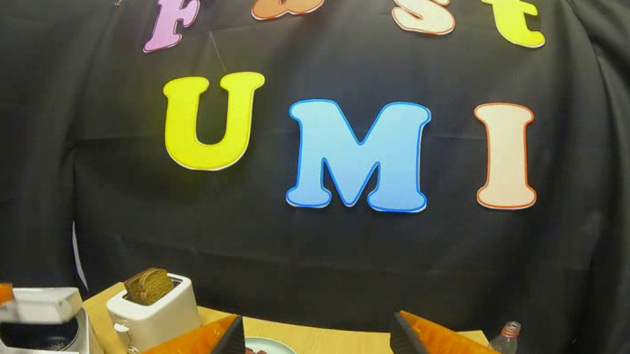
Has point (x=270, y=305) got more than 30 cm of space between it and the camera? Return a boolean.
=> true
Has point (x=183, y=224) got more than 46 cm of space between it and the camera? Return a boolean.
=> true
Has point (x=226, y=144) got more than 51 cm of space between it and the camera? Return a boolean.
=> true
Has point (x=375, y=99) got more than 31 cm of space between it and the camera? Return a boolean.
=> true
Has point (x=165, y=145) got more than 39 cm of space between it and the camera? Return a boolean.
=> true
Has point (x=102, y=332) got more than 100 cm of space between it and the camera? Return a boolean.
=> false
